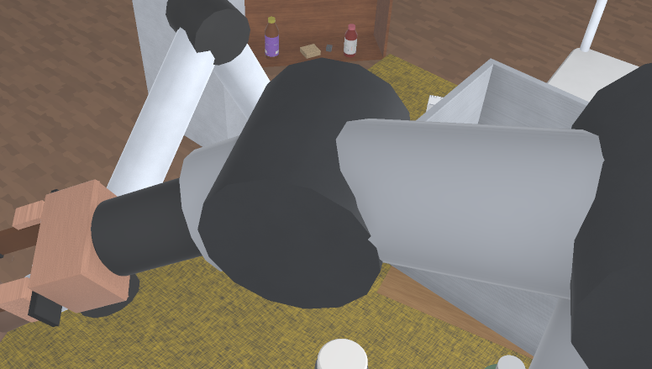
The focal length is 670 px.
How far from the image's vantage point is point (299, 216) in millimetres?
354

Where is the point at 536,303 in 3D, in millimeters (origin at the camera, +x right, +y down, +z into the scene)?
(262, 148, 837)

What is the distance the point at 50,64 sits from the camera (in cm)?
272.8

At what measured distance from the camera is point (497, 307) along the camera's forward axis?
0.889 m

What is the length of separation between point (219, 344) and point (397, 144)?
615mm

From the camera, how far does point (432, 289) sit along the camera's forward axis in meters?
0.962

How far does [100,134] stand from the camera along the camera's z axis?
95.75 inches

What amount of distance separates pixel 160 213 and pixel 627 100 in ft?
0.886

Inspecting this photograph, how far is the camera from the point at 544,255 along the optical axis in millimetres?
296

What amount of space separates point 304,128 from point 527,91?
2.264ft

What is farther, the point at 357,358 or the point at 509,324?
the point at 509,324

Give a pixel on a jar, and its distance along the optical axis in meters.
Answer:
(341, 366), 0.746 meters

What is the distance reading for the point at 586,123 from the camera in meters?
0.321

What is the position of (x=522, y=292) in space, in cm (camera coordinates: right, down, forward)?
(24.6, 13.6, 84.4)

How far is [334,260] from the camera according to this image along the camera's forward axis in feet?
1.220

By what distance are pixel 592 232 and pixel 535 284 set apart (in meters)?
0.050

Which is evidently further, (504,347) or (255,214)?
(504,347)

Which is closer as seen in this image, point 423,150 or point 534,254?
point 534,254
